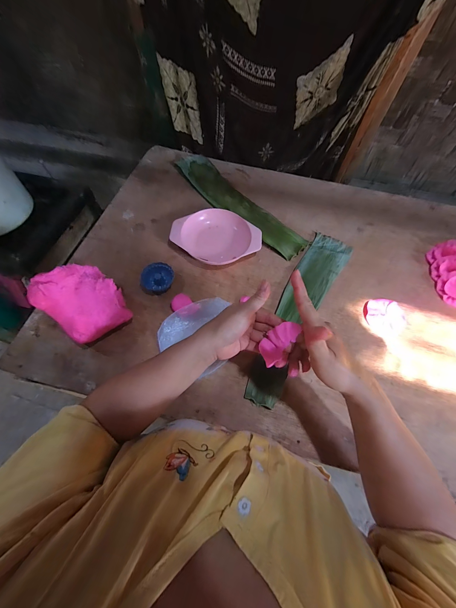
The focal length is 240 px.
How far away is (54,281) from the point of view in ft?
1.08

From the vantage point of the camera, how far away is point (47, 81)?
2.480ft

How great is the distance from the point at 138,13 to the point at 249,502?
0.85 metres

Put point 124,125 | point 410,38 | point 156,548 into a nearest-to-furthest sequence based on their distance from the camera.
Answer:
point 156,548, point 410,38, point 124,125

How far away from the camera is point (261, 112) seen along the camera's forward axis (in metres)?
0.56

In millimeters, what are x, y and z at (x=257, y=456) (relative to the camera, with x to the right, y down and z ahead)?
(33, 171, 270)

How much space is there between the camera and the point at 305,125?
0.56m

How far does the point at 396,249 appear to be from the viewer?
54.7 cm

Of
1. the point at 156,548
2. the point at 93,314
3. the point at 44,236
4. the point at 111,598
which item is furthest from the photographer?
the point at 44,236

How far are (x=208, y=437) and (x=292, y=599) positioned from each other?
0.508ft

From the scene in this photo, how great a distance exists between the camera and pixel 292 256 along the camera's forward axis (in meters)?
0.52

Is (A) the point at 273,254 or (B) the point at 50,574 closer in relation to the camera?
(B) the point at 50,574

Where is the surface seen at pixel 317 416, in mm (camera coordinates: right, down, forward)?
(146, 183, 390)

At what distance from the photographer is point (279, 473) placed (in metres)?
0.26

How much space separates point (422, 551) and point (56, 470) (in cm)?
34.1

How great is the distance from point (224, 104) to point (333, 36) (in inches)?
9.28

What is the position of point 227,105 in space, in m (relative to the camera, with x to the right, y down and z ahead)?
(-0.001, -0.462, 0.559)

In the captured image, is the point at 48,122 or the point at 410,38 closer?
the point at 410,38

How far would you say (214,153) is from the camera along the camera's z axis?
66.3cm

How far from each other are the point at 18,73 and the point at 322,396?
1265 mm

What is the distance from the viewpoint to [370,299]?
481mm

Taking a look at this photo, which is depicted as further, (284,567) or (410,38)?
(410,38)

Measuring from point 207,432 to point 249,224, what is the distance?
40.4 centimetres
